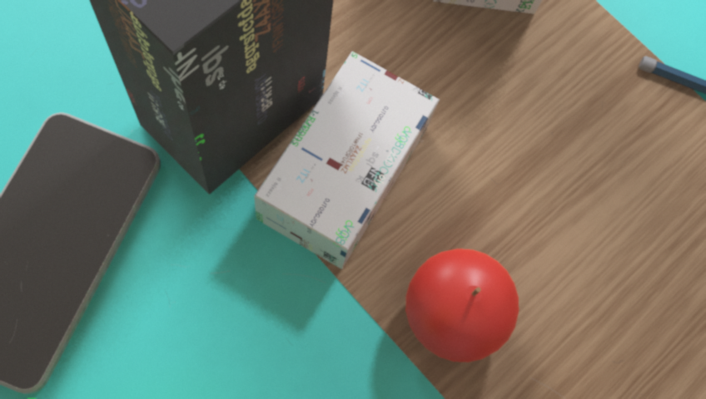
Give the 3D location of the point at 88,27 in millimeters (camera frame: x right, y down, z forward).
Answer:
(-172, -112, 502)

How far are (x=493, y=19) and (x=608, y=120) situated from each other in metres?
0.104

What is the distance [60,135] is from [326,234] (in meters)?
0.178

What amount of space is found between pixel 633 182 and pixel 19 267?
0.379m

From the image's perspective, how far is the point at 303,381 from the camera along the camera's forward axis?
439mm

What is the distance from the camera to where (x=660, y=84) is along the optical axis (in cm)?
52.5

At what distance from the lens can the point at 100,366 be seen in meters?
0.432

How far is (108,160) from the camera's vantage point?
18.27 inches

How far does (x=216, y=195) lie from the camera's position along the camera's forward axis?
1.547 ft

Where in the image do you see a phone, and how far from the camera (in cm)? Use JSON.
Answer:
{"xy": [62, 238], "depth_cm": 44.6}

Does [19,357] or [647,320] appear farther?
[647,320]

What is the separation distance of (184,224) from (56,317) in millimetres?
88

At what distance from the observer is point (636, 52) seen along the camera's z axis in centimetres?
53.2

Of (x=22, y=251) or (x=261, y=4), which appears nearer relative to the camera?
(x=261, y=4)

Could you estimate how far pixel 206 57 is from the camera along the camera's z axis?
0.336 metres

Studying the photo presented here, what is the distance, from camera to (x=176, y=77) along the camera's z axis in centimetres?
33.3

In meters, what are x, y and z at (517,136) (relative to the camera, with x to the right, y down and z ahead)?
(0.107, -0.041, 0.502)
